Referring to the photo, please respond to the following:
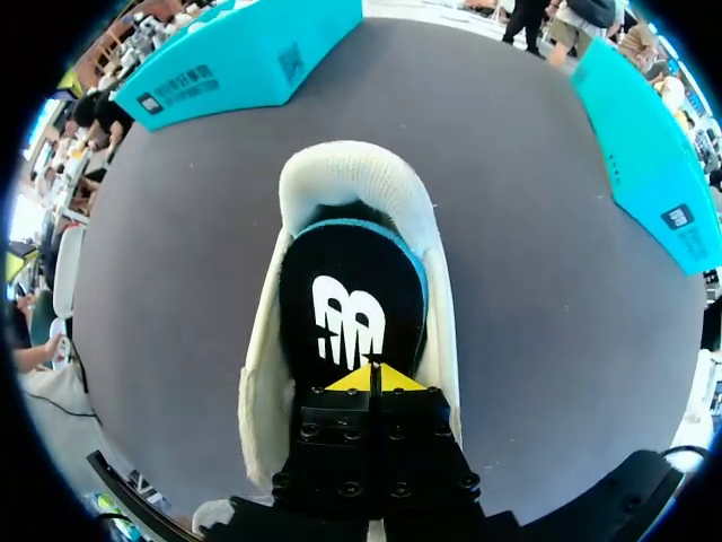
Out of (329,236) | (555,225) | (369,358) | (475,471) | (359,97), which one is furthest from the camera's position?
(359,97)

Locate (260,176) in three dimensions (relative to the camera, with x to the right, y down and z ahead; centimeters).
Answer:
(-10.9, -9.4, 18.8)

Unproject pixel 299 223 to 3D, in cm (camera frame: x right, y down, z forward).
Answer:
(-2.6, -1.8, 7.6)

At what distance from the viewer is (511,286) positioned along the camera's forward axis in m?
0.163

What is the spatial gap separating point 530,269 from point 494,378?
91 mm

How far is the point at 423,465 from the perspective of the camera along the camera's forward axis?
0.168 ft

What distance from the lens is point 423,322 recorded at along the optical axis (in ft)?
0.276

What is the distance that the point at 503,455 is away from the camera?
0.141 meters

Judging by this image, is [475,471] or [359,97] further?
[359,97]

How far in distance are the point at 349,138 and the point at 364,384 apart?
198 millimetres

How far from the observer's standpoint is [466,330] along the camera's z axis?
0.526 feet

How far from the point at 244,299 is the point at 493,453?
0.246 m

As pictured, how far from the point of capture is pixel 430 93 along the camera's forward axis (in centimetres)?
19.6

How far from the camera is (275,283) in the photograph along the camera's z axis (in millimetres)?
85

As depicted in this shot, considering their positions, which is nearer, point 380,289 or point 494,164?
point 380,289

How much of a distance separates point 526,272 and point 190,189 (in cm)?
34.6

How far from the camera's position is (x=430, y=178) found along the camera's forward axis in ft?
0.587

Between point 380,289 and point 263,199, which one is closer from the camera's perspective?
point 380,289

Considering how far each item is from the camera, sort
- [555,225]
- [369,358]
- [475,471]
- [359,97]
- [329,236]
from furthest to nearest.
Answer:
1. [359,97]
2. [555,225]
3. [475,471]
4. [369,358]
5. [329,236]

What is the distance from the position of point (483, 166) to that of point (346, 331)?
0.183 metres

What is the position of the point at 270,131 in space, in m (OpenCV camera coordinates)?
(-0.112, -0.153, 0.197)

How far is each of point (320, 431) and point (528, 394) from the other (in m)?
0.172

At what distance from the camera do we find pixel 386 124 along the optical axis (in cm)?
19.0
